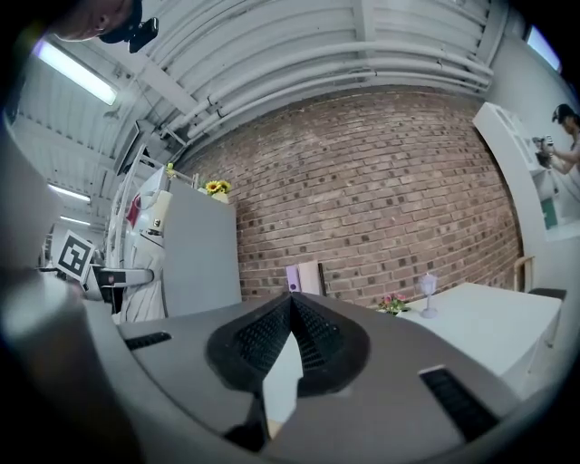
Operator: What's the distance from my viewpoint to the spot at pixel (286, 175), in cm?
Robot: Around 98 centimetres
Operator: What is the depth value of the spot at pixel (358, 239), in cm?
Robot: Around 75 centimetres
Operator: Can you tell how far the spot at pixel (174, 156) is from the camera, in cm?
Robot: Around 143 centimetres
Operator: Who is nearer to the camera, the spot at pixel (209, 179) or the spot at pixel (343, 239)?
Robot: The spot at pixel (343, 239)
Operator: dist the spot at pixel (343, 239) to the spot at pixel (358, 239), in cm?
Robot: Around 9 centimetres
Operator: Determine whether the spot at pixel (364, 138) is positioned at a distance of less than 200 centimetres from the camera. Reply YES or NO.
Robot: YES
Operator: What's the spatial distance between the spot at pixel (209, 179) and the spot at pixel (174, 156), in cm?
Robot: Around 91 centimetres
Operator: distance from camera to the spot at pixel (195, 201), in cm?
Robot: Around 62 centimetres
